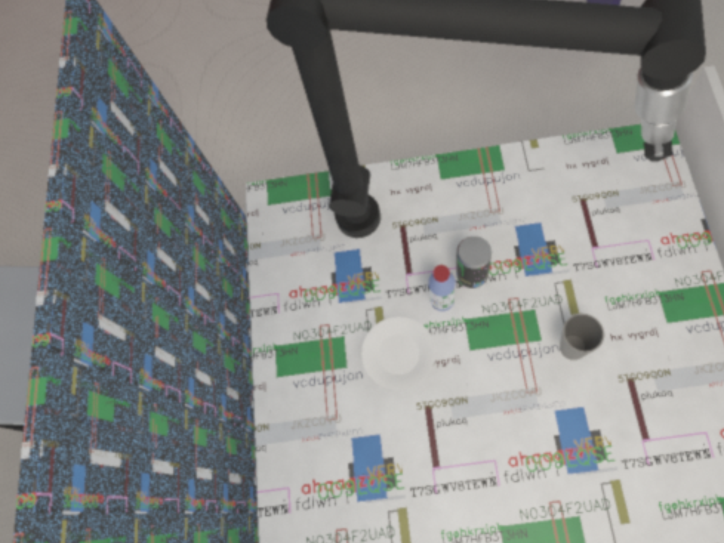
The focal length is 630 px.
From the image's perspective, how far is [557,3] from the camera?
0.75 metres

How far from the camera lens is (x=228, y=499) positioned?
1.19 metres

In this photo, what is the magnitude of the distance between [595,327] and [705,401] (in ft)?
0.82

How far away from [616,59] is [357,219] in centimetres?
163.5

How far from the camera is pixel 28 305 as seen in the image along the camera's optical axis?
5.941 feet

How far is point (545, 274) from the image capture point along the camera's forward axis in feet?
4.14

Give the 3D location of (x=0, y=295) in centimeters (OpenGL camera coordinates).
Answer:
(-101.8, -6.6, -183.4)

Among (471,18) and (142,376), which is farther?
(142,376)

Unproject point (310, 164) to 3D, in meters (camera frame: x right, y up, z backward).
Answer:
(-0.195, 0.403, -2.394)

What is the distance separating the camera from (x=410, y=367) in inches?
48.29

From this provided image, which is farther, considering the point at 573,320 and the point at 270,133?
the point at 270,133

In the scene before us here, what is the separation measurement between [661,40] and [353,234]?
2.385 feet

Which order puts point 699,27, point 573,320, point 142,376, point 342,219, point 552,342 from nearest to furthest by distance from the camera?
point 699,27 → point 142,376 → point 573,320 → point 552,342 → point 342,219

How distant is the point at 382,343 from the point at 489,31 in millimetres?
668

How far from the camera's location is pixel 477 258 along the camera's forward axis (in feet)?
3.82

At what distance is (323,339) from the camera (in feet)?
4.18

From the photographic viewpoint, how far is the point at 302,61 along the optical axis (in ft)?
2.77
